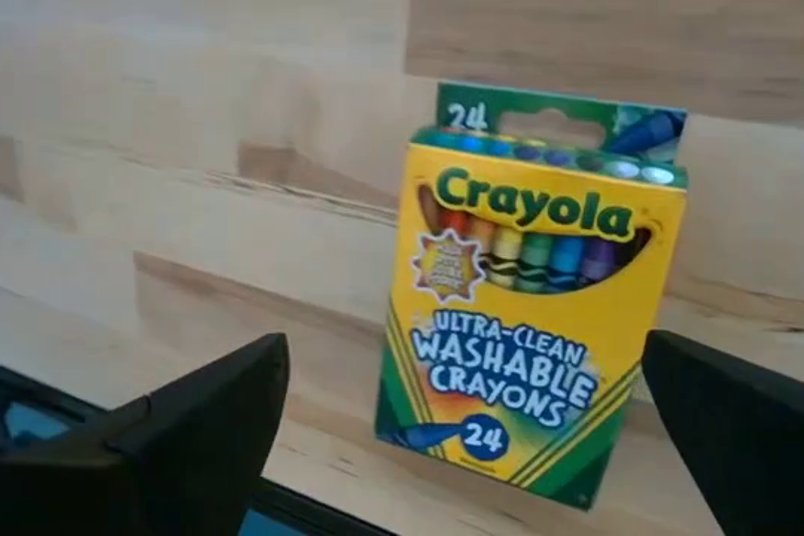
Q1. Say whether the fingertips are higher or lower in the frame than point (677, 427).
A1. Higher

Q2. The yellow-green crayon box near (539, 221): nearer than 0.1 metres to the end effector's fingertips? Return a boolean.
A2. True

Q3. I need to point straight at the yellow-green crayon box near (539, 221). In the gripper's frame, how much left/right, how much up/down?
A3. Right 0.019 metres, up 0.023 metres

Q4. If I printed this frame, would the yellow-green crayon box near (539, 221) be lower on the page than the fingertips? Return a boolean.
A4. False

